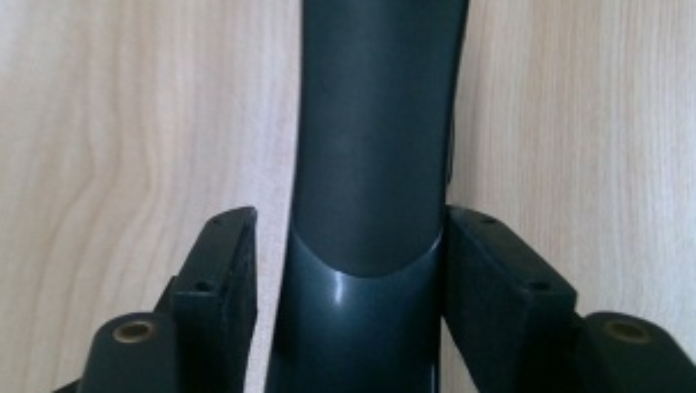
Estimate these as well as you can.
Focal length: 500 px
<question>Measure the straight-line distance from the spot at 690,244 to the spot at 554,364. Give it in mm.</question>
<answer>131 mm.</answer>
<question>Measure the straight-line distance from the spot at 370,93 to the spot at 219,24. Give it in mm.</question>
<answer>137 mm.</answer>
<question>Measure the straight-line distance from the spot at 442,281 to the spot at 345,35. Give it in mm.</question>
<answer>49 mm.</answer>
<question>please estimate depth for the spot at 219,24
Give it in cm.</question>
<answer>20.4 cm.</answer>
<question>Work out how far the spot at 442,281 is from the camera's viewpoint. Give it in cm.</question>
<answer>9.7 cm.</answer>
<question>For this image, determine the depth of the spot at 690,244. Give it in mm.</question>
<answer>176 mm.</answer>
